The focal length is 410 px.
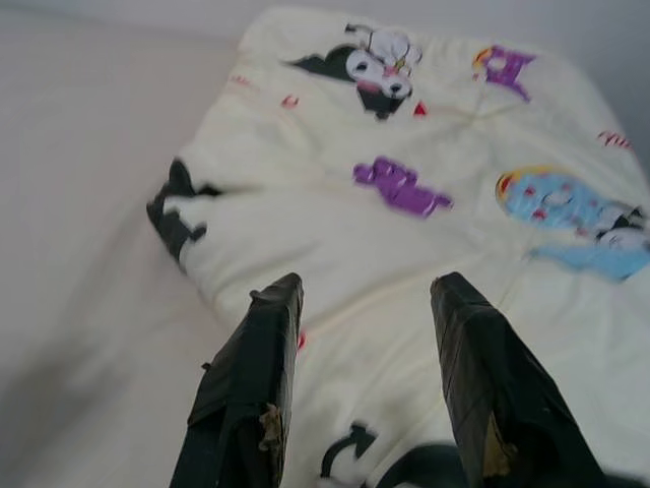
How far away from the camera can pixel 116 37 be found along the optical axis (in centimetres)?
79.9

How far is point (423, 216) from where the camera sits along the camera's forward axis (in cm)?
43.3

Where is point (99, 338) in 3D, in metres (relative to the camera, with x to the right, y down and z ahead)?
(-0.193, 0.084, 0.353)

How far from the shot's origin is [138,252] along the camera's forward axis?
1.374ft

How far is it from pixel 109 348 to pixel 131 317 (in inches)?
1.24

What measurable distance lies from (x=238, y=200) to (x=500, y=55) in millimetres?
569

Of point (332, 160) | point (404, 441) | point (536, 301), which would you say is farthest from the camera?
point (332, 160)

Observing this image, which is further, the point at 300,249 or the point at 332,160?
the point at 332,160

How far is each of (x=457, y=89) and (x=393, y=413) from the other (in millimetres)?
540

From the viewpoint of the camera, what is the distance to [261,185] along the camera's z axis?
1.381 ft

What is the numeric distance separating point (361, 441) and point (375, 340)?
0.062m

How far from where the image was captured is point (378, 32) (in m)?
0.692

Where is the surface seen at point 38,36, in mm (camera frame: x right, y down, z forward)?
(-541, -383, 782)

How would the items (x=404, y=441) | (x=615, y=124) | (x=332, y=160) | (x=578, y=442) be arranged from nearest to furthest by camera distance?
(x=578, y=442) → (x=404, y=441) → (x=332, y=160) → (x=615, y=124)

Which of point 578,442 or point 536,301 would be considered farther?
point 536,301

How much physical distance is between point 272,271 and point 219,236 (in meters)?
0.058

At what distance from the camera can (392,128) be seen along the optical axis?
0.540 m

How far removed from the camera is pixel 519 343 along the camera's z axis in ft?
0.247

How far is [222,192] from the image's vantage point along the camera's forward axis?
0.414 meters

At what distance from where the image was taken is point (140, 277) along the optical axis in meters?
0.399

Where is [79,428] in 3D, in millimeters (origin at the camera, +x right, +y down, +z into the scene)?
(-180, 139, 304)

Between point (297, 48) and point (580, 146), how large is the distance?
44.4cm

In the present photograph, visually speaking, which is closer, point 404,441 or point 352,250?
point 404,441
